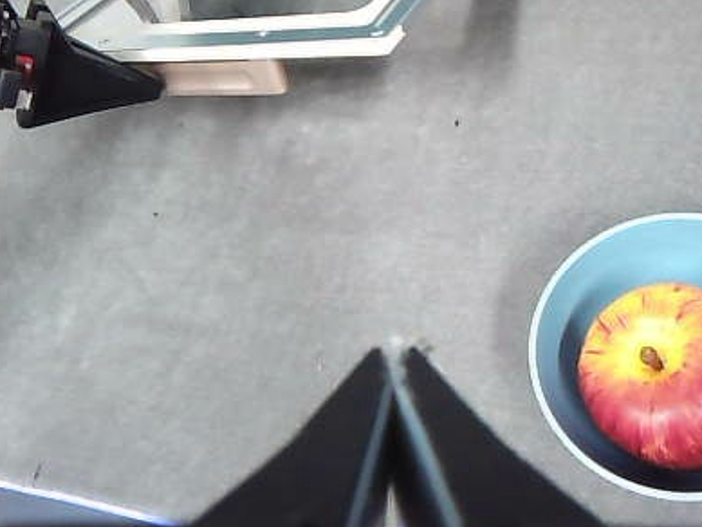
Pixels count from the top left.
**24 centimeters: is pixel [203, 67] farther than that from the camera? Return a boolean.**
true

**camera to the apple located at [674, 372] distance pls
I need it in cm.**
approx. 31.2 centimeters

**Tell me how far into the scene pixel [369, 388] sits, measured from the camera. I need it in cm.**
approx. 11.2 centimeters

